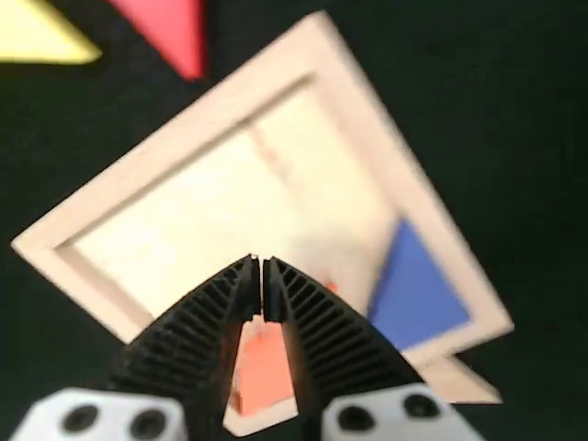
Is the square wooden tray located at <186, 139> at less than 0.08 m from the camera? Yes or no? no
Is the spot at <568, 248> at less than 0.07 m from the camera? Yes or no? no
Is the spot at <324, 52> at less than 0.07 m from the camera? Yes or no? no
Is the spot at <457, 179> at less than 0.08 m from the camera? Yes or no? no
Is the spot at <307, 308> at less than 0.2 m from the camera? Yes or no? yes
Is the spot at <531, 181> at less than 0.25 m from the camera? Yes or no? yes
